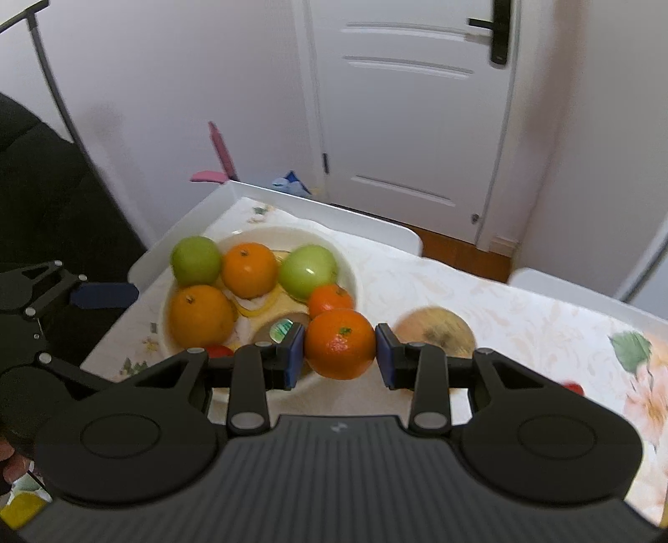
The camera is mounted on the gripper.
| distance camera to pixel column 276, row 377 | 0.09 m |
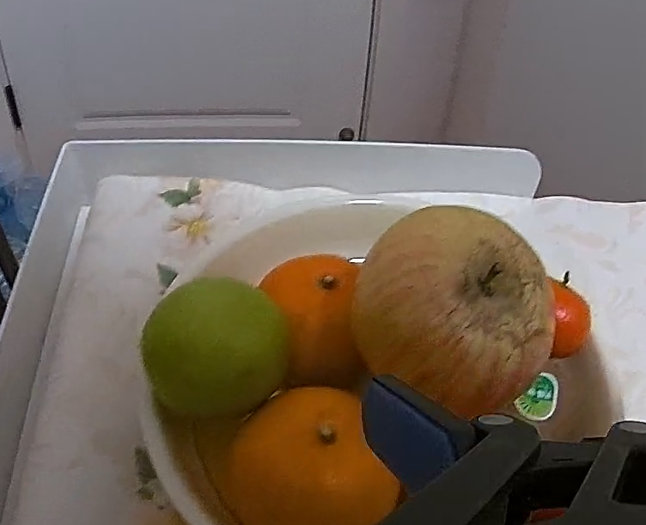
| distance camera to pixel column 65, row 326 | 0.27 m |
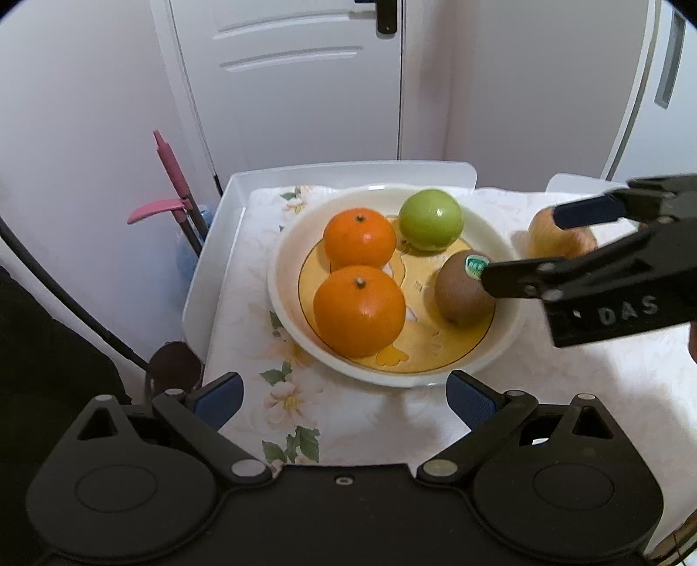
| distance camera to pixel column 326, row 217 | 0.29 m |
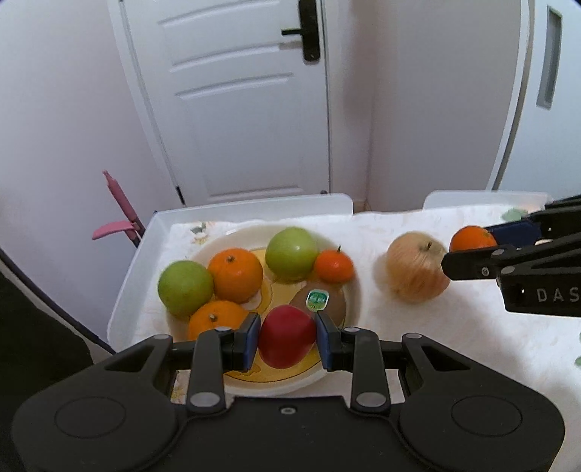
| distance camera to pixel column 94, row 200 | 0.77 m |
